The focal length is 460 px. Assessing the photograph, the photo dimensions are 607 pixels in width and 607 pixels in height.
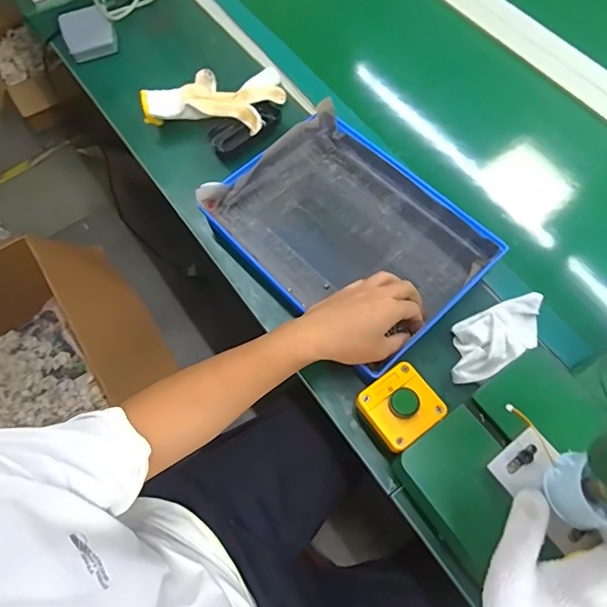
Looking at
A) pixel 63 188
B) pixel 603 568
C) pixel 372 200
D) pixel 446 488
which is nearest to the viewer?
pixel 603 568

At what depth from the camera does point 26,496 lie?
0.291 m

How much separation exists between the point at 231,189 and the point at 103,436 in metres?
0.339

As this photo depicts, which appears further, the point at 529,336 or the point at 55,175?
the point at 55,175

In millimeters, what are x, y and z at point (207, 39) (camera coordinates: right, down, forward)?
(-166, -456, 796)

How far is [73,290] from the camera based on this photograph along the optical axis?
3.931ft

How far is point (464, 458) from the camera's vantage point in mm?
437

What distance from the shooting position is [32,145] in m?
1.765

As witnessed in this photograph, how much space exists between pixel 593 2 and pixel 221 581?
1529mm

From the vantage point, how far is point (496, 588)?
34.3 centimetres

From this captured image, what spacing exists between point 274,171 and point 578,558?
0.542 metres

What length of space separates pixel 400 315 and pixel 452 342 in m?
0.095

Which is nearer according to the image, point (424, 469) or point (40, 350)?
point (424, 469)

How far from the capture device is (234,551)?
0.559 meters

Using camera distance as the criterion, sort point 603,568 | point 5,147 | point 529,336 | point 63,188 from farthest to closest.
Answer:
point 5,147
point 63,188
point 529,336
point 603,568

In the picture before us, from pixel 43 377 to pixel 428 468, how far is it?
1151 millimetres

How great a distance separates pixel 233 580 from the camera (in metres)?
0.523

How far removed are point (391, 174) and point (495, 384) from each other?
33.3 cm

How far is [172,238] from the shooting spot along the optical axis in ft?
4.800

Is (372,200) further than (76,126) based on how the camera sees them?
No

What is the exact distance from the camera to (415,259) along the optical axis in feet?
1.917

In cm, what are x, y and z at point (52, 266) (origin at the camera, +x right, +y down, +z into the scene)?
(-62.1, -9.2, 114.3)

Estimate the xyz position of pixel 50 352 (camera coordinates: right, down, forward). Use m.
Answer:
(-0.703, 0.137, 1.281)
